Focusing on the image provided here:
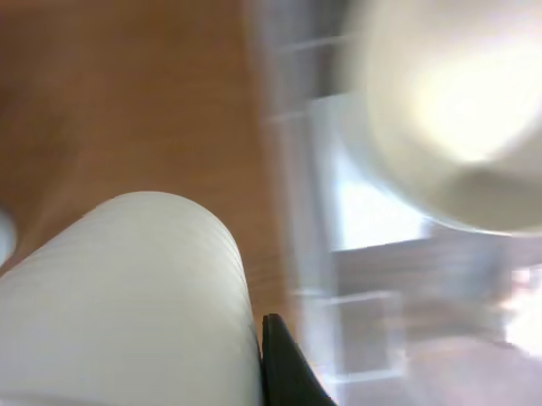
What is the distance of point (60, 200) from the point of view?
293mm

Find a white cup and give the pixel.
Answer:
(123, 305)

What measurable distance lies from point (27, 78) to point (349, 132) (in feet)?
0.846

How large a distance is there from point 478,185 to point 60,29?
0.339 meters

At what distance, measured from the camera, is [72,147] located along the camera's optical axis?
0.288 metres

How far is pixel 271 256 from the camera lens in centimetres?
30.6

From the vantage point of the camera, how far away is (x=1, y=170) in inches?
11.33

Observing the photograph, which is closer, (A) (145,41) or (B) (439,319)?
(A) (145,41)

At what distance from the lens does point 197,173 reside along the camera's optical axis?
0.295m

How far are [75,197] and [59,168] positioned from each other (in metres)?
0.026

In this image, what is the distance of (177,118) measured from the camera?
11.37 inches

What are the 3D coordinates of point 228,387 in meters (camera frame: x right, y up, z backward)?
(-0.007, -0.030, -0.059)

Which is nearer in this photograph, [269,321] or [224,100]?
[269,321]

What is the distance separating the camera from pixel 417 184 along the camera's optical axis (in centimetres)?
26.8

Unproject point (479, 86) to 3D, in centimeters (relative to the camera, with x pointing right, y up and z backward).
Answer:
(15.1, 8.5, -26.9)

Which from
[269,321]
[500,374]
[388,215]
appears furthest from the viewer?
[500,374]

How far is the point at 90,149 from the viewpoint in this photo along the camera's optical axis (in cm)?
28.9

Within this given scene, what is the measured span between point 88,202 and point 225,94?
5.57 inches
